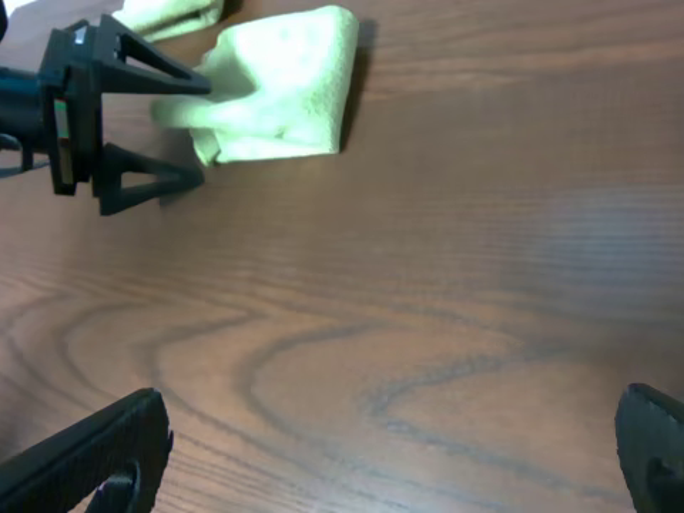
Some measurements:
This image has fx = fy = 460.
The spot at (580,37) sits 0.293 meters from the camera.
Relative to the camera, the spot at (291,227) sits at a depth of 0.342 meters.
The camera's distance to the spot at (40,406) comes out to 0.386 meters.
